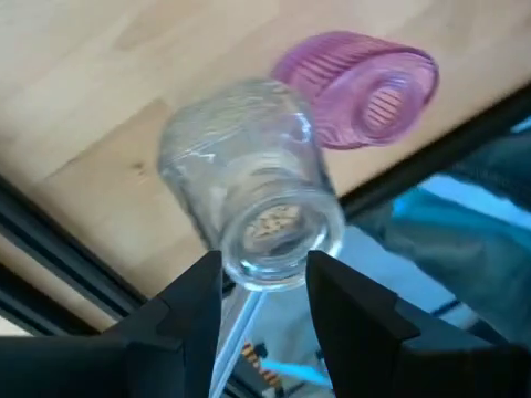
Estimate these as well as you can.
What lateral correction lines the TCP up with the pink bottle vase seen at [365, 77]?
Right 52 mm.

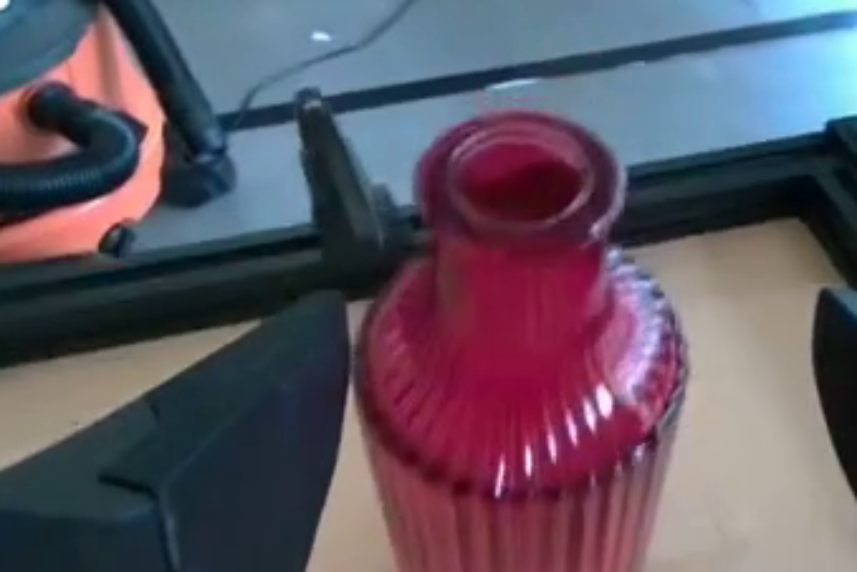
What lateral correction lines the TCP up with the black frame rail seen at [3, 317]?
Left 164 mm.

